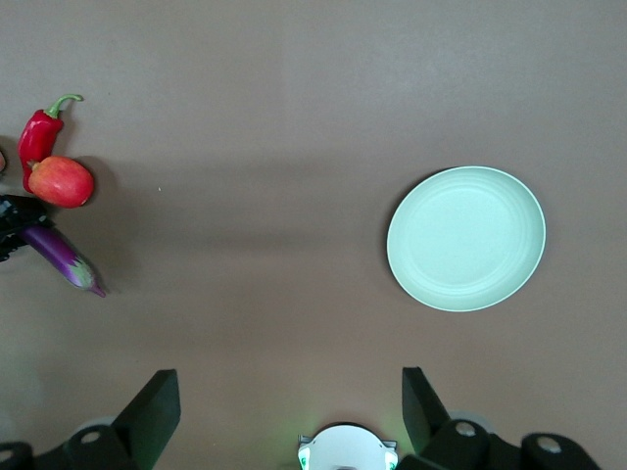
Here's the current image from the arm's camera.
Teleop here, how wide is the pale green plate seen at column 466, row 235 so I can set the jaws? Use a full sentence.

The width of the pale green plate seen at column 466, row 235 is 22.4 cm.

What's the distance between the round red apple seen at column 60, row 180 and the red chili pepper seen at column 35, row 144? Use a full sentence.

Taking depth into account, the round red apple seen at column 60, row 180 and the red chili pepper seen at column 35, row 144 are 7.1 cm apart.

